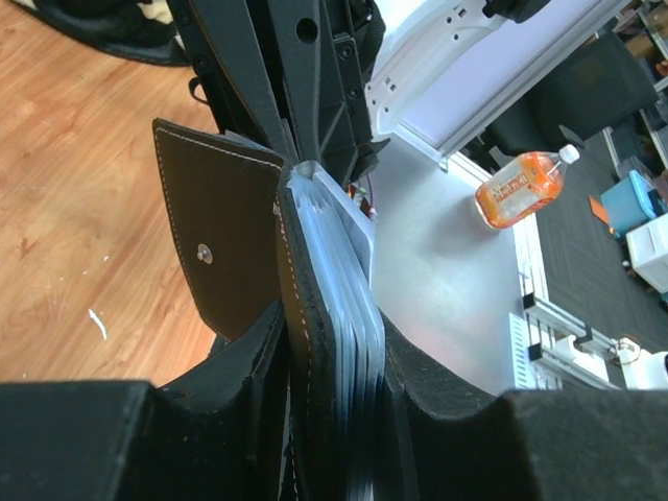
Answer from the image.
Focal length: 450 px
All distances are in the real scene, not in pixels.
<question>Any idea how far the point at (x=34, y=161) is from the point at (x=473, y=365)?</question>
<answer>64 cm.</answer>
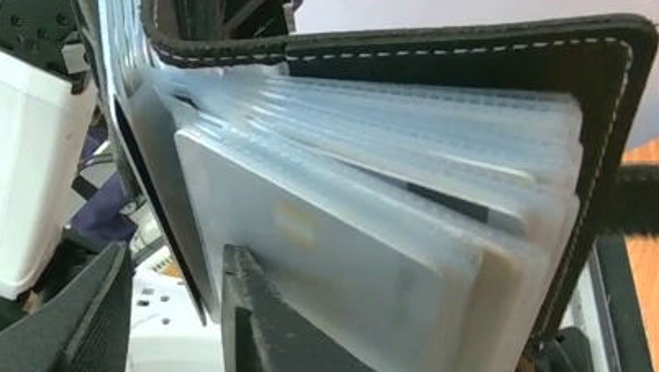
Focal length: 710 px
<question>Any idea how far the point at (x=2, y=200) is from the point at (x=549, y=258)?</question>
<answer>34 cm.</answer>
